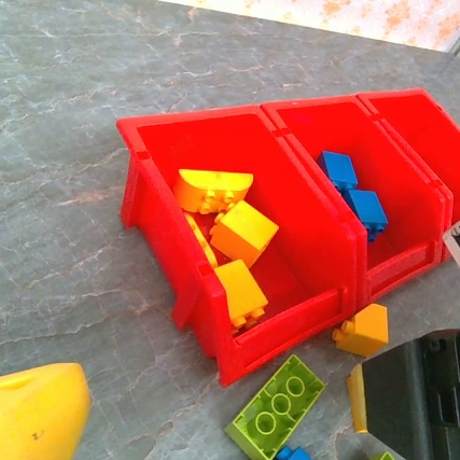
### Using the small blue brick at (x=336, y=165) as the anchor, say whether the green brick at (x=262, y=429) is right or left of it in the image.
left

### Robot gripper fingers open to 17 millimetres: is the green brick at (x=262, y=429) too wide to fit between them?
yep

### Given that the blue lego at (x=364, y=203) won't move, must the green brick at (x=262, y=429) go left or right to reach it?
right

### Image-space vertical direction needed to move the blue lego at (x=364, y=203) onto the green brick at (x=262, y=429): up or down?
down

### Moving the small blue brick at (x=336, y=165) toward the green brick at (x=262, y=429): up or down, as seen in the picture?
down

### Which way, closer to the camera or farther from it, must the blue lego at (x=364, y=203) be carried to arrive at the green brick at (x=262, y=429)?
closer

### Against the green brick at (x=262, y=429) as a reference, what is the depth of the small blue brick at (x=336, y=165) relative to the camera? Answer farther or closer.
farther

